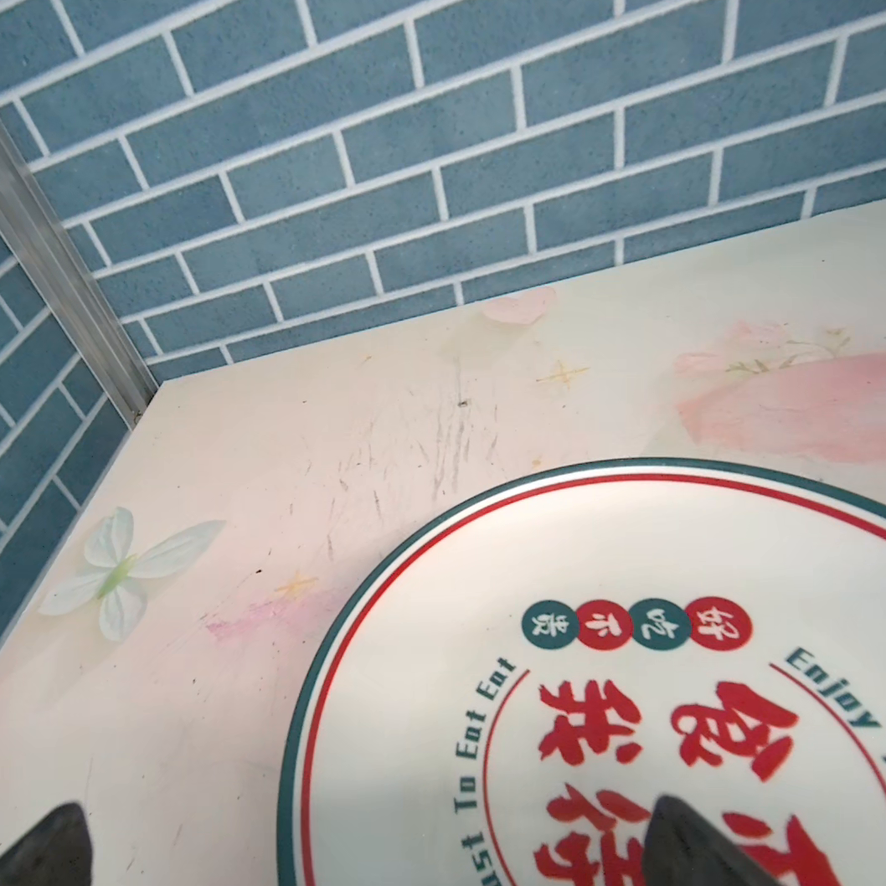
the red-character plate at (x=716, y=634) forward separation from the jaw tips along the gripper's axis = 76 millimeters
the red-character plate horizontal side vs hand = right
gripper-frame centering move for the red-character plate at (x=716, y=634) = right by 112 millimeters, then down by 26 millimeters
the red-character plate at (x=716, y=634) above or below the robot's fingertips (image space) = above
